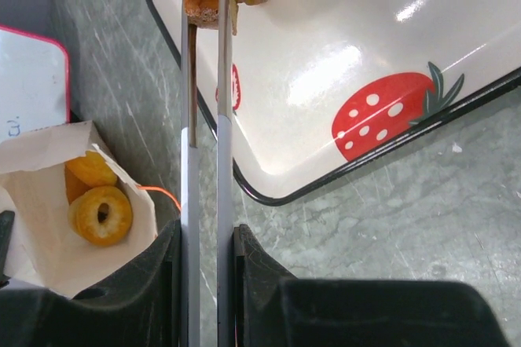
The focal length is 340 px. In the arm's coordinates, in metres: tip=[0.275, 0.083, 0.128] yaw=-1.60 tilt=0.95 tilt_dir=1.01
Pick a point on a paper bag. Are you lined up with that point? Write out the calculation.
Paper bag: at (13, 182)
Spot straight below the gripper: (351, 169)
Offset right in the picture ~ -0.371 m
Offset up in the picture ~ -0.097 m
Picture right, in the arm's axes = (cos(yaw), sin(yaw)) = (cos(-1.60), sin(-1.60)) = (-0.029, -1.000)
Picture up, in the arm's axes = (-sin(yaw), cos(yaw)) = (1.000, -0.029)
Move = offset right * picture right + offset up * picture up = -0.371 * (-0.029, -1.000) + (-0.097) * (1.000, -0.029) = (-0.086, 0.374) m
Goal = tip + move = (0.275, 0.083) + (-0.086, 0.374) = (0.189, 0.457) m
Length of the move = sqrt((-0.086)**2 + 0.374**2) = 0.384 m
Lined up (within 0.02 m)? 0.384 >= 0.02, so no
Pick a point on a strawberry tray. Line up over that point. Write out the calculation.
Strawberry tray: at (361, 71)
Spot straight below the gripper: (351, 169)
Offset right in the picture ~ -0.010 m (measured in the arm's xy plane; from this camera angle, the point appears right of the landing spot)
Offset up in the picture ~ 0.057 m
Picture right, in the arm's axes = (cos(yaw), sin(yaw)) = (cos(-1.60), sin(-1.60)) = (-0.029, -1.000)
Picture up, in the arm's axes = (-sin(yaw), cos(yaw)) = (1.000, -0.029)
Move = offset right * picture right + offset up * picture up = -0.010 * (-0.029, -1.000) + 0.057 * (1.000, -0.029) = (0.057, 0.008) m
Goal = tip + move = (0.275, 0.083) + (0.057, 0.008) = (0.332, 0.091) m
Length of the move = sqrt(0.057**2 + 0.008**2) = 0.058 m
Lined up to begin with (within 0.02 m)? 0.058 >= 0.02, so no
